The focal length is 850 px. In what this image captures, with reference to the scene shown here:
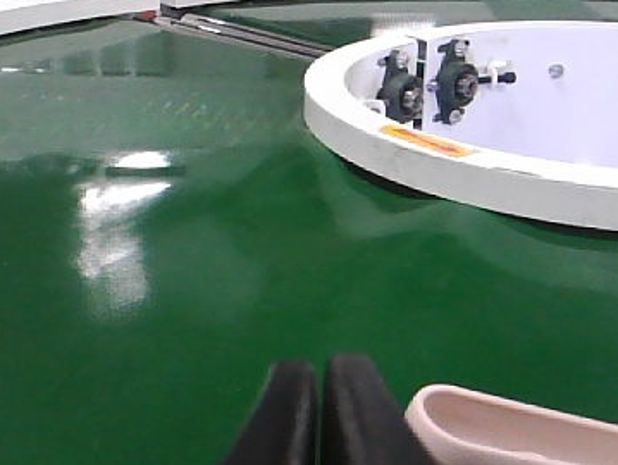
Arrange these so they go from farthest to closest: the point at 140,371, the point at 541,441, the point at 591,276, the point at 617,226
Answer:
the point at 617,226, the point at 591,276, the point at 140,371, the point at 541,441

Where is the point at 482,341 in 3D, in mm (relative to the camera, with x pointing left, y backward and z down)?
(-91, -448, 58)

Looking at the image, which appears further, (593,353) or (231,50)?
(231,50)

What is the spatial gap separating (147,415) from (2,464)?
0.063 meters

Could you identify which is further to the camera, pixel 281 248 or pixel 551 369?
pixel 281 248

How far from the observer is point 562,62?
108.2 cm

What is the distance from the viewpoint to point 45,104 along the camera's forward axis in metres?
0.848

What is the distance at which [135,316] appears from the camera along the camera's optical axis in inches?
18.33

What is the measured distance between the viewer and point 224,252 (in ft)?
1.778

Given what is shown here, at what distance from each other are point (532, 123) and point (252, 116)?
1.468 feet

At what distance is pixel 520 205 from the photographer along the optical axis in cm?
58.4

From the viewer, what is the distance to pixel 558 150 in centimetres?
110.4

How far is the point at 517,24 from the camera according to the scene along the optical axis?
107.3cm

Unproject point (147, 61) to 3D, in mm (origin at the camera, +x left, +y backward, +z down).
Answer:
(197, -1025, -208)

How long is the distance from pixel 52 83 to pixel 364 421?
891 millimetres

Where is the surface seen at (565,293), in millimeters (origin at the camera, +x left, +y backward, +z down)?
(-150, -497, 36)

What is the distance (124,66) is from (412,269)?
1.939 feet

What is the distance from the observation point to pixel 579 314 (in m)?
0.474

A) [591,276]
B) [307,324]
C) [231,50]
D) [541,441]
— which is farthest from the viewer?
[231,50]

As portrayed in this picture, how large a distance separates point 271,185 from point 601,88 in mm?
611

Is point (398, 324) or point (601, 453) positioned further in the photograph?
point (398, 324)

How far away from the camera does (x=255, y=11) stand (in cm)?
136.8

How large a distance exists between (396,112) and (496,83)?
0.187m
